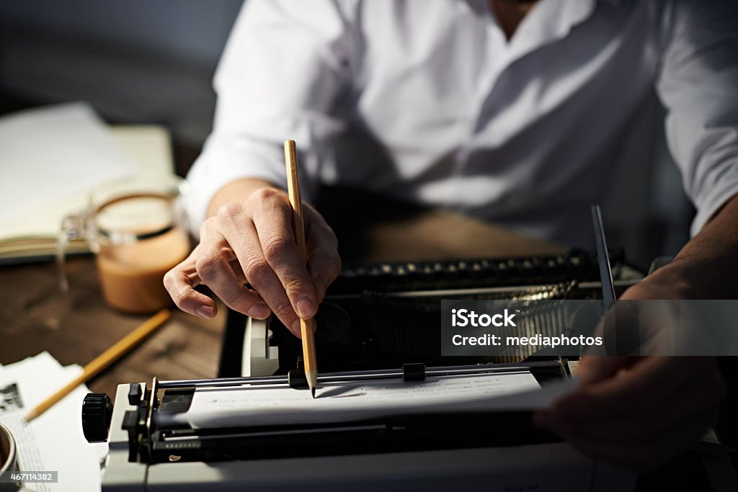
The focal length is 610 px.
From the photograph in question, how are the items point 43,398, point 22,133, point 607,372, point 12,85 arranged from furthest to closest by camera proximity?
point 12,85 > point 22,133 > point 43,398 > point 607,372

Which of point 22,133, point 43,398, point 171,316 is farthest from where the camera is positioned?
point 22,133

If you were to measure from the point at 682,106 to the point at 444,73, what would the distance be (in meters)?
0.41

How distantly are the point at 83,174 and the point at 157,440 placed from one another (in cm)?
83

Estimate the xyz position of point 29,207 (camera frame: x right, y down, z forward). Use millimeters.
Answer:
(-605, -69, 1083)

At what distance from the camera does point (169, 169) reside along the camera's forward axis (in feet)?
3.98

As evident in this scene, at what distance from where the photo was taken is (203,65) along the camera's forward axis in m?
2.03

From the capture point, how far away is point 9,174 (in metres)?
1.16

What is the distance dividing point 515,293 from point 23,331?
66 centimetres

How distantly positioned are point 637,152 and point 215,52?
4.60 ft

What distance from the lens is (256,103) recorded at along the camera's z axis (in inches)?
40.1

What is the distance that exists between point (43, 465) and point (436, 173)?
852 mm

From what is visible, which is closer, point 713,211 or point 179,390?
point 179,390

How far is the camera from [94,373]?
767 mm

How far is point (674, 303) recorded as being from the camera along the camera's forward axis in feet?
1.84

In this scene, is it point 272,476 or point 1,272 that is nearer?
point 272,476

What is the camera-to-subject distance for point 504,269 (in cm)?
75

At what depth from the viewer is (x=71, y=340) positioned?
0.83 meters

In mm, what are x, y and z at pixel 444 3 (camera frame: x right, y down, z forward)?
(133, -427, 1073)

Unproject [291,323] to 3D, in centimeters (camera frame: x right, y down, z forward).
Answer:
(-8, 8, 60)

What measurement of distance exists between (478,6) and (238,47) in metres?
0.43

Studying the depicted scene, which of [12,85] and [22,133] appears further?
[12,85]

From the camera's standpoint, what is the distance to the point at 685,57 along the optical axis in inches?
40.8
